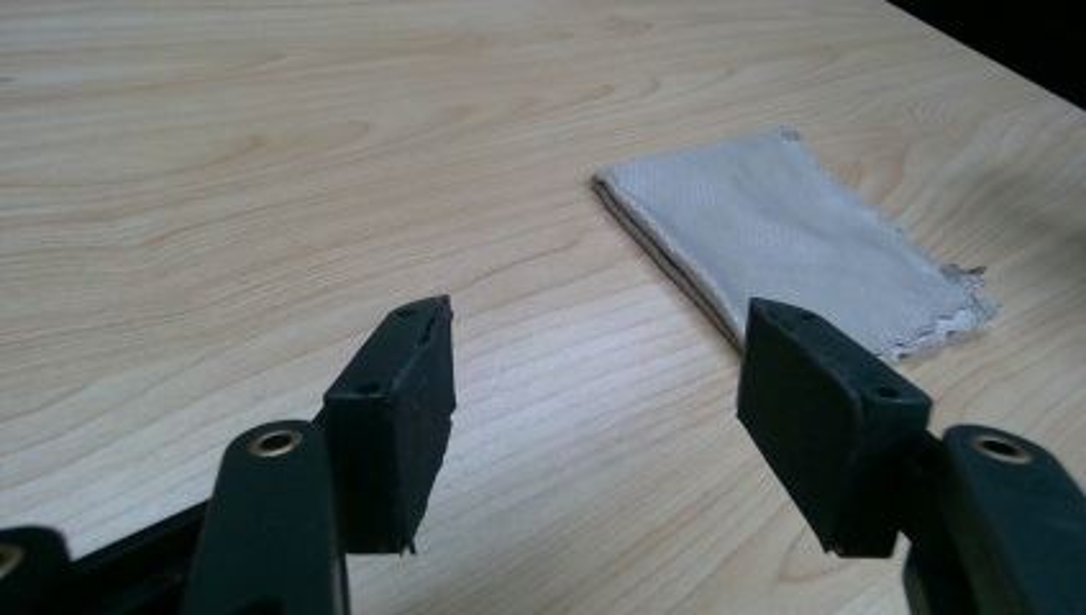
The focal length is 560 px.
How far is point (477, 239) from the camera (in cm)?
20.6
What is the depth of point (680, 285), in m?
0.210
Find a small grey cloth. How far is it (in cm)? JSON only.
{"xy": [751, 226], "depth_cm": 24.0}
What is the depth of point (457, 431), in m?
0.155
